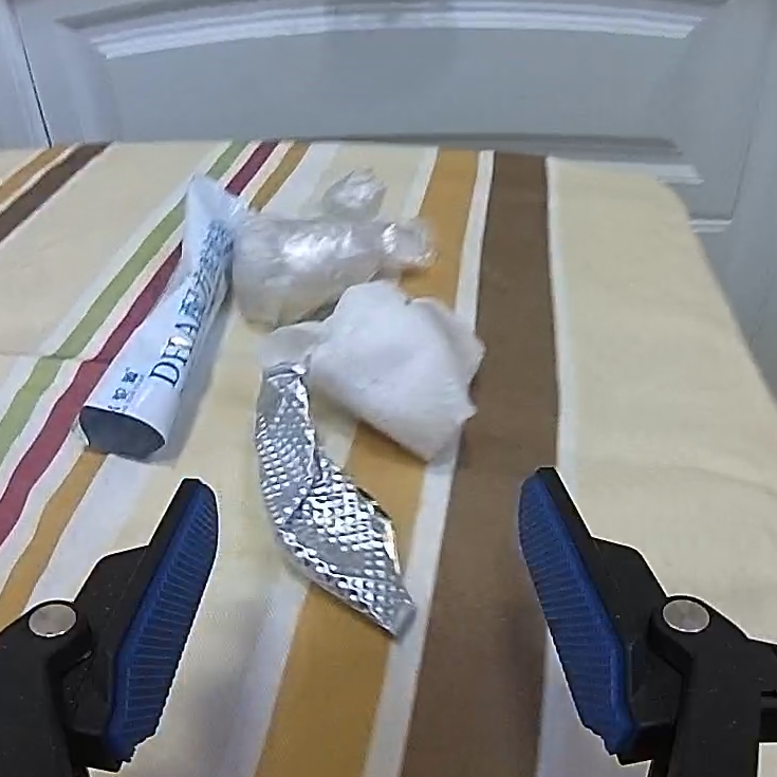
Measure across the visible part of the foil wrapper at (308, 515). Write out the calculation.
Actual size ≈ 2.5 cm
Edge pixels: (276, 534), (357, 487)
Size in the image = √((357 - 276)² + (534 - 487)²) = 94 px
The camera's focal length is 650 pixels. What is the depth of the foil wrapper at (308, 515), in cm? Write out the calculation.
Depth = focal length × actual size / size in the image = 650 × 2.5 / 94 = 17.3 cm
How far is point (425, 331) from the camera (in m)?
0.185
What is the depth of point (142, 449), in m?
0.190
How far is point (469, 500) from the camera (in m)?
0.176
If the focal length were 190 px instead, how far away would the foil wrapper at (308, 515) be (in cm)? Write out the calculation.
Depth = focal length × actual size / size in the image = 190 × 2.5 / 94 = 5.1 cm
